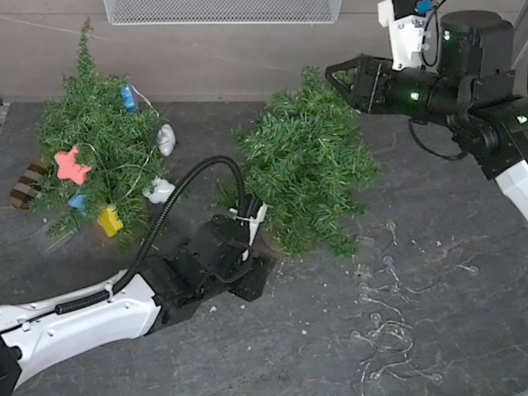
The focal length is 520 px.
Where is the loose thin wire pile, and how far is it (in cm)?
(389, 339), 87.3 cm
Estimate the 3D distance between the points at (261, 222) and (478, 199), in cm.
55.7
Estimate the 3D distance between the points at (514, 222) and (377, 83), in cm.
62.8
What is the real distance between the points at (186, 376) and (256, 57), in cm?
67.4
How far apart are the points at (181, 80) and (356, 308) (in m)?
0.620
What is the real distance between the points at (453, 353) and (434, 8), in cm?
59.0
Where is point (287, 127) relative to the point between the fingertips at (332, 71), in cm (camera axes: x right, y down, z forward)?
-5.8, 7.7, 2.2
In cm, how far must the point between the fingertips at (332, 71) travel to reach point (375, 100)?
10.7
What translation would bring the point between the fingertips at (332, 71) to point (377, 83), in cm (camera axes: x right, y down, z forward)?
3.1, 2.9, -9.8
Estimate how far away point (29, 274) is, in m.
0.951
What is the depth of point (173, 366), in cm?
84.7
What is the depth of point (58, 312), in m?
0.487
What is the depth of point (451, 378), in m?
0.836
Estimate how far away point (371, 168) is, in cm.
81.8
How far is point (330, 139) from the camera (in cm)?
76.6
